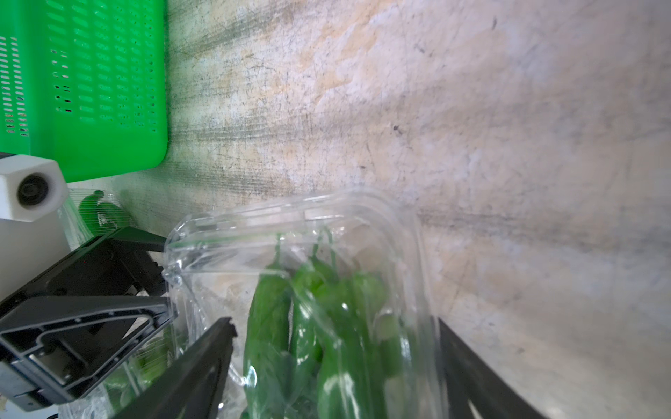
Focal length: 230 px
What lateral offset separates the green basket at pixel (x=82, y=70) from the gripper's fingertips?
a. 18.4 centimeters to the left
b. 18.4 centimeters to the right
a
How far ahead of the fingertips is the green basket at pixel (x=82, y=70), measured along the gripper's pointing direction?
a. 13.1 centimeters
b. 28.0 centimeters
a
